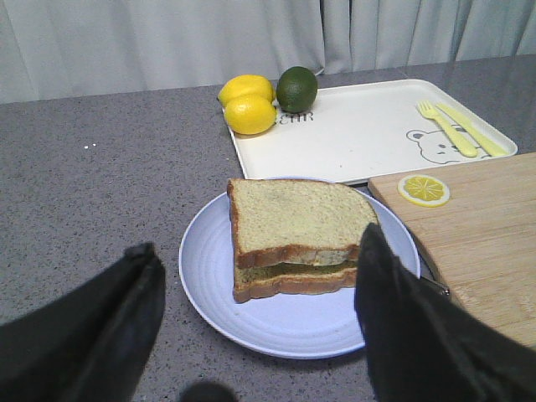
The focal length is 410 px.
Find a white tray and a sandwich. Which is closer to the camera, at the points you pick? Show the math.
White tray: pixel (365, 131), depth: about 62.4 cm
Sandwich: pixel (298, 228), depth: about 36.9 cm
Compare the depths: 36.9 < 62.4
Closer to the camera: sandwich
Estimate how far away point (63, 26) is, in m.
0.656
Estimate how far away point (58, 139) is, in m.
0.618
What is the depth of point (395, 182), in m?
0.493
